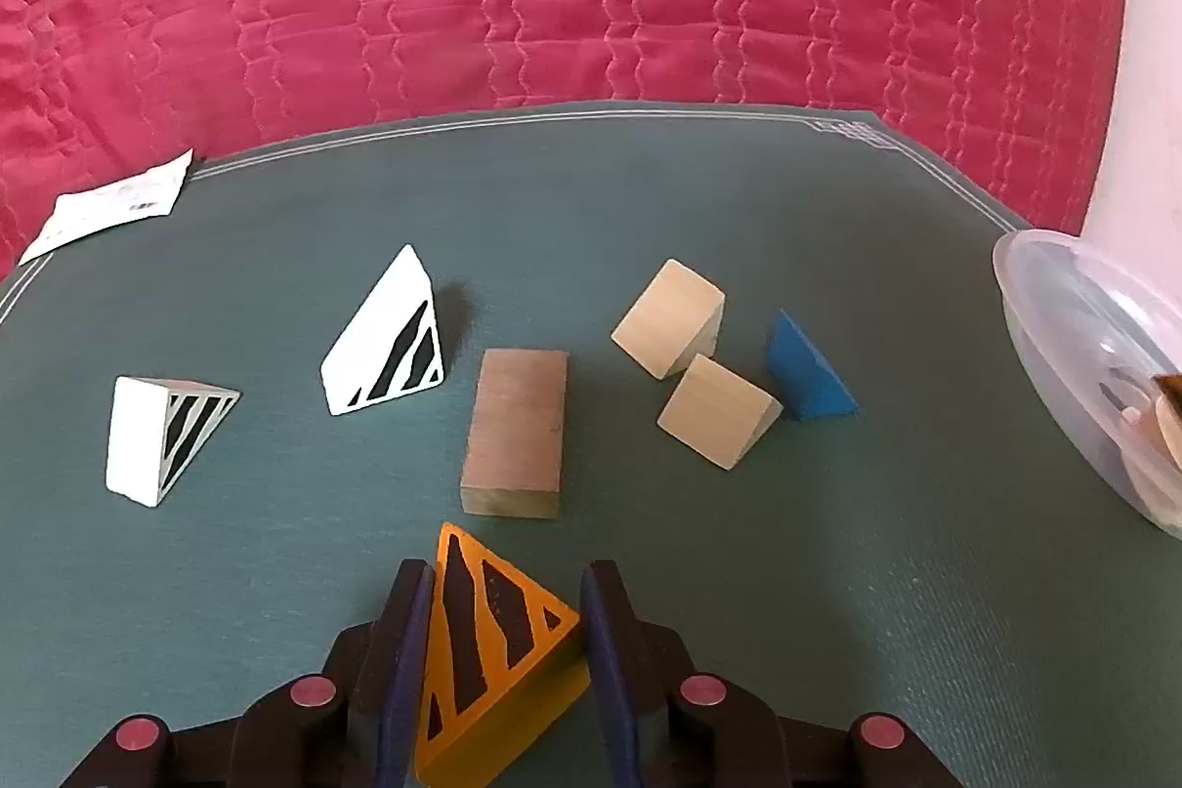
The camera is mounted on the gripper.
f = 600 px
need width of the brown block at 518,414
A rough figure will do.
Maybe 3 centimetres.
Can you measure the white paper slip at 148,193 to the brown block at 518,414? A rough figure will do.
approx 39 centimetres
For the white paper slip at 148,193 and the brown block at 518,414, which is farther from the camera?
The white paper slip is the farther one.
